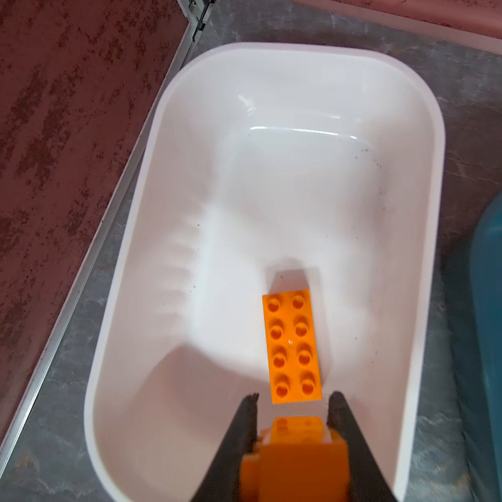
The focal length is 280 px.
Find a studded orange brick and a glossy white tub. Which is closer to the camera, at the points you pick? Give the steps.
Studded orange brick: at (297, 460), depth ≈ 6.3 cm
Glossy white tub: at (434, 143), depth ≈ 14.3 cm
Depths: 6.3 < 14.3
Closer to the camera: studded orange brick
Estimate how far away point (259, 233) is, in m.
0.215
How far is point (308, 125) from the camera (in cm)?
21.4
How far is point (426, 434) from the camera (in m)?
0.182
